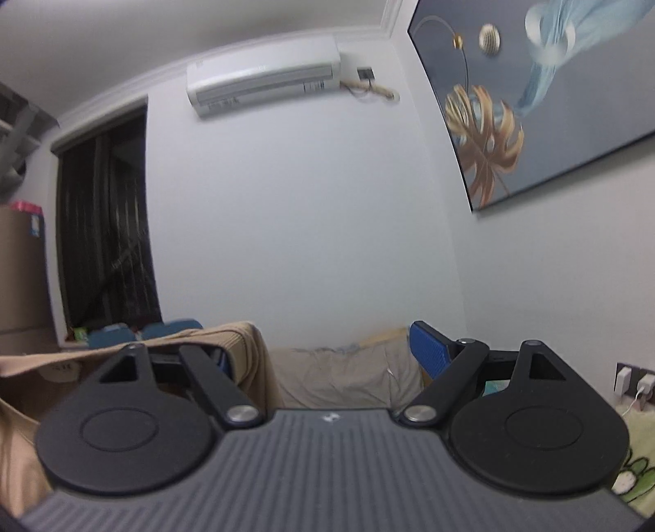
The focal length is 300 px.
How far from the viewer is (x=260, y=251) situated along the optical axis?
1.455 meters

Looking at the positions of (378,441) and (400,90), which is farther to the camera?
(400,90)

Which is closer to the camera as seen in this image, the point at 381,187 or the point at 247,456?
the point at 247,456

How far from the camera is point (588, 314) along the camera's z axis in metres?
0.597

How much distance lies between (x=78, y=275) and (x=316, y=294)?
162.7 centimetres

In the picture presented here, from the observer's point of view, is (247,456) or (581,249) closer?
(247,456)

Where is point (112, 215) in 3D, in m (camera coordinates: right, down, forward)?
(-1.389, -0.246, 1.556)

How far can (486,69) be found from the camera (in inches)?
30.85

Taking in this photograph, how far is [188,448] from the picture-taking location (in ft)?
0.138

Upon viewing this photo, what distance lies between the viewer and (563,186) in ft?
2.087

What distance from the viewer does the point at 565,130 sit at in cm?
54.7

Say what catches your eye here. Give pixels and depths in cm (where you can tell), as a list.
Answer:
- white air conditioner [262,82]: 137.1 cm
- wall socket [634,382]
- golden leaf [505,151]: 83.6 cm

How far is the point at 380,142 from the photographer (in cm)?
149.6

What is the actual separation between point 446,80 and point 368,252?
876 millimetres

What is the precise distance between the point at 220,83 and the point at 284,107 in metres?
0.381

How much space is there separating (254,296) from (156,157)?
993mm

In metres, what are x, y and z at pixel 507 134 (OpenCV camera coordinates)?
(0.563, -0.382, 0.802)

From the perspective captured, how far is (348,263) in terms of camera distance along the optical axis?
1.447 m
